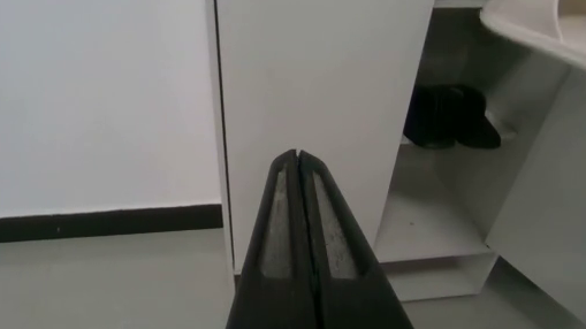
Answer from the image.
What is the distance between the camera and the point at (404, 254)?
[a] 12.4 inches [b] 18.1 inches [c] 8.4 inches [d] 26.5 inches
d
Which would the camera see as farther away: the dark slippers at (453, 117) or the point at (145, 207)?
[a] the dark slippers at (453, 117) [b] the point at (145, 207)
b
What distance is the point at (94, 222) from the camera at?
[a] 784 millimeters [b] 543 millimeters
a
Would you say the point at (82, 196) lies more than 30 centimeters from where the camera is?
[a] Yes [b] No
a
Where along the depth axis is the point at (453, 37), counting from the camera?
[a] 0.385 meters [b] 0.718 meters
b
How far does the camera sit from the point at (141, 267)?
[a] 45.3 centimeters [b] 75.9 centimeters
b
